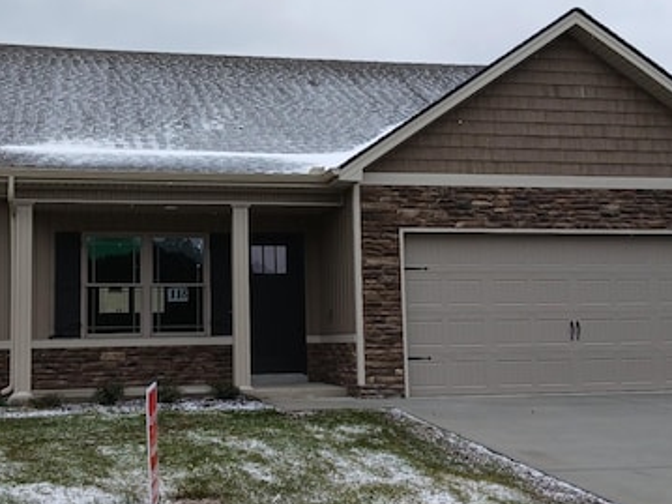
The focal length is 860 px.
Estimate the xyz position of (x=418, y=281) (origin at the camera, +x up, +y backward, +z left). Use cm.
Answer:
(-39, -1129, -105)

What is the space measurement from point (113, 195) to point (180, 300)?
2.00 metres

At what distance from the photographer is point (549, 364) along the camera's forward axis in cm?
1166

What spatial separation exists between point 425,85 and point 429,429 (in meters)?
9.10

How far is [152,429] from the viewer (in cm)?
541

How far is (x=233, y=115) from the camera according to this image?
44.8ft

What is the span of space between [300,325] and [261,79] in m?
5.10

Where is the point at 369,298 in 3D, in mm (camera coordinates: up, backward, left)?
(-591, -10948, -414)

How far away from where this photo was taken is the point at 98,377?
11281mm

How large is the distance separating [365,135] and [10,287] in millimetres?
5893

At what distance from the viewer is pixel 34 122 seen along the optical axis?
41.6ft

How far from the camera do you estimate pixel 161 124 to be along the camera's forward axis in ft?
42.8

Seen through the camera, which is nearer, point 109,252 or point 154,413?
point 154,413

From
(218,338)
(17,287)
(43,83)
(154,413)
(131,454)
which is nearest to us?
(154,413)

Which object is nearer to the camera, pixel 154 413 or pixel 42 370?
pixel 154 413

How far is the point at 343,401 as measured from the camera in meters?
10.6

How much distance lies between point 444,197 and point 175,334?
411 centimetres

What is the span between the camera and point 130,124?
12922 mm

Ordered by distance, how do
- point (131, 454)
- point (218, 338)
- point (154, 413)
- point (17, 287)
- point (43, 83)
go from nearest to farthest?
point (154, 413) → point (131, 454) → point (17, 287) → point (218, 338) → point (43, 83)

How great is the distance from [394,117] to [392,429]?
7.10 meters

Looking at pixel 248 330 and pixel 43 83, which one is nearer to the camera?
pixel 248 330

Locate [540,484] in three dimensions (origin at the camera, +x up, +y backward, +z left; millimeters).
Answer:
(-1769, -6738, -1541)

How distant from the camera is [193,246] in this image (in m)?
12.0
